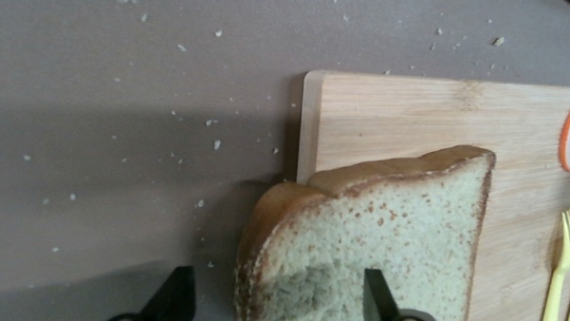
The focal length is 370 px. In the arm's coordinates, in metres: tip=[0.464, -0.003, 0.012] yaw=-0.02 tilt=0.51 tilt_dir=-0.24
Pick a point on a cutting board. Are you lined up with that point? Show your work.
Cutting board: pixel (358, 117)
Spot straight below the gripper: (281, 283)
Gap right in the picture ≈ 0.044 m
Gap up in the picture ≈ 0.071 m
Picture right, in the arm's axes = (cos(yaw), sin(yaw)) = (cos(-0.02), sin(-0.02)) = (1.000, -0.020)
Picture up, in the arm's axes = (-sin(yaw), cos(yaw)) = (0.020, 1.000)
Move = gap right · picture right + gap up · picture up = 0.044 · (1.000, -0.020) + 0.071 · (0.020, 1.000) = (0.045, 0.070) m
Target = tip + move = (0.464, -0.003) + (0.045, 0.070) = (0.509, 0.067) m
Length of the move = √(0.045² + 0.070²) = 0.083 m
Lined up (within 0.02 m)? 0.083 ≥ 0.02, so no
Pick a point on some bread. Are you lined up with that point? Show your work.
Bread: pixel (401, 217)
Spot straight below the gripper: (281, 283)
Gap right in the picture ≈ 0.058 m
Gap up in the picture ≈ 0.024 m
Picture right, in the arm's axes = (cos(yaw), sin(yaw)) = (cos(-0.02), sin(-0.02)) = (1.000, -0.020)
Picture up, in the arm's axes = (-sin(yaw), cos(yaw)) = (0.020, 1.000)
Move = gap right · picture right + gap up · picture up = 0.058 · (1.000, -0.020) + 0.024 · (0.020, 1.000) = (0.058, 0.023) m
Target = tip + move = (0.464, -0.003) + (0.058, 0.023) = (0.522, 0.020) m
Length of the move = √(0.058² + 0.023²) = 0.062 m
Lined up (within 0.02 m)? 0.062 ≥ 0.02, so no
